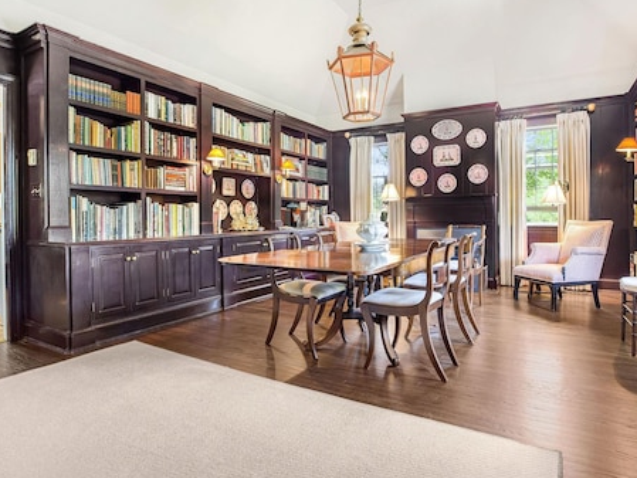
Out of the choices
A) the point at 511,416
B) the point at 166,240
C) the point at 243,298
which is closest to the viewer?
the point at 511,416

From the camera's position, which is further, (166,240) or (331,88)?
(331,88)

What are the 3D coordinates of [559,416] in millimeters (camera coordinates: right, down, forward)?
(1257, 917, 2104)

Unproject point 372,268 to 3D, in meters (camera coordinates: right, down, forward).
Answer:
(0.31, 0.16, 2.27)

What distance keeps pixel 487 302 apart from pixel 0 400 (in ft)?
14.7

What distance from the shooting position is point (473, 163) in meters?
5.67

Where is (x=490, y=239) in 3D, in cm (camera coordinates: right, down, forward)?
(246, -1, 563)

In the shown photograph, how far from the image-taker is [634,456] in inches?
68.9

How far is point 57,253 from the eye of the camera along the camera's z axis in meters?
3.18

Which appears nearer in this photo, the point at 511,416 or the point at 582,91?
the point at 511,416

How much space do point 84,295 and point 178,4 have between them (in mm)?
2884

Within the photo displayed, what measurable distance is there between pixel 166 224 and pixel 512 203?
466 cm

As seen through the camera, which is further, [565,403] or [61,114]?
[61,114]

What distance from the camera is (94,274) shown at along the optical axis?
11.0ft

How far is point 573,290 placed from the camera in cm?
540

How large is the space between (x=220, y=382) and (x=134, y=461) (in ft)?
2.70

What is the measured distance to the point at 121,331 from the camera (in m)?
3.54

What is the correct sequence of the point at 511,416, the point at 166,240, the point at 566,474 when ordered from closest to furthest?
the point at 566,474, the point at 511,416, the point at 166,240

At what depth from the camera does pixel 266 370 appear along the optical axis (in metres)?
2.75

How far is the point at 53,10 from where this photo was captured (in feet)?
10.8

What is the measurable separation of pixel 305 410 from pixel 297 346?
3.48 ft

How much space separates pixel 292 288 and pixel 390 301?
0.82 metres

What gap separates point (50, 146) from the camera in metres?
3.18
